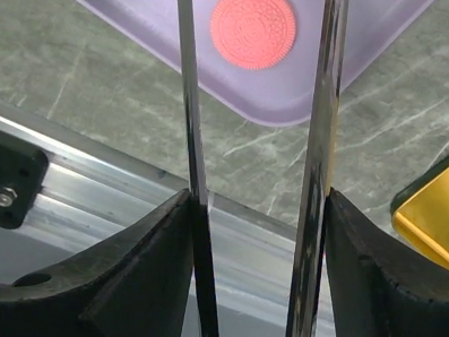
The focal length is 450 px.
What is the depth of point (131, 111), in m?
0.267
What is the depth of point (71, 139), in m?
0.277
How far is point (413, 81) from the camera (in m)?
0.260
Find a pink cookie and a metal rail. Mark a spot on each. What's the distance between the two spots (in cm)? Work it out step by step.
Pink cookie: pixel (253, 25), depth ≈ 23.0 cm
Metal rail: pixel (76, 214), depth ≈ 30.8 cm
Gap in the image plane ≈ 16.8 cm
Depth gap = 30.8 − 23.0 = 7.8 cm
Straight-line distance = √(gap in the image plane² + depth gap²) = √(16.8² + 7.8²) = 18.5 cm
